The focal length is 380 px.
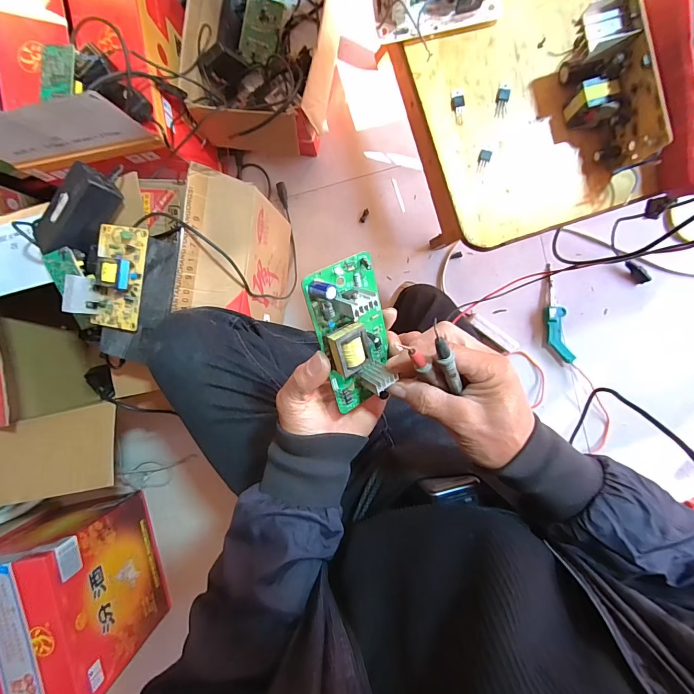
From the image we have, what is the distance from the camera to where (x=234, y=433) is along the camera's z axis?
48.5cm

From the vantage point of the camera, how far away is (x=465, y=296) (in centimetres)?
88.7

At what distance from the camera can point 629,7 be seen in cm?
26.7

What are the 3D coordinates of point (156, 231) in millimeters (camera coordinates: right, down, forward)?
(-323, -195, 631)

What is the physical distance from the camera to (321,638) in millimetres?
261

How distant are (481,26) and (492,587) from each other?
44.2 centimetres

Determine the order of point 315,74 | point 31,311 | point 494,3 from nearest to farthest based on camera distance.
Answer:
point 494,3 → point 315,74 → point 31,311

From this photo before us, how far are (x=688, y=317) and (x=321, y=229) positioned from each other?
2.791 feet

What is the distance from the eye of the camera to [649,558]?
27.9 cm

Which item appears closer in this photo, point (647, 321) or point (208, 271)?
point (208, 271)

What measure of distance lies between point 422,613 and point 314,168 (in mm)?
893

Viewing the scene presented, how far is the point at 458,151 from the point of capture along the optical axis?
341mm

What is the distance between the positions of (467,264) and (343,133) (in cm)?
42.6

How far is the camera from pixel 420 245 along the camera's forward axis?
882 mm

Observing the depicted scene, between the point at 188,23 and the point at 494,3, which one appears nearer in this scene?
the point at 494,3

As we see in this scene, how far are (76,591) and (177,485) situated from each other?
292 mm

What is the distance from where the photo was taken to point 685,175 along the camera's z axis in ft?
0.971

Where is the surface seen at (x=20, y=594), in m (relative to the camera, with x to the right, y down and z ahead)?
(-0.621, 0.470, 0.719)

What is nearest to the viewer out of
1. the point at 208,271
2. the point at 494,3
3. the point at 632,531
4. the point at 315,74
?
the point at 632,531

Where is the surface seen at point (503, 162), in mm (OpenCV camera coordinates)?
(140, -166, 336)

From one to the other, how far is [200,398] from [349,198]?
621 millimetres

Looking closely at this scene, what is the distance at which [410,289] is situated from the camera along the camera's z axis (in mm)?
702

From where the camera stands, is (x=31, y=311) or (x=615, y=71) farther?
(x=31, y=311)
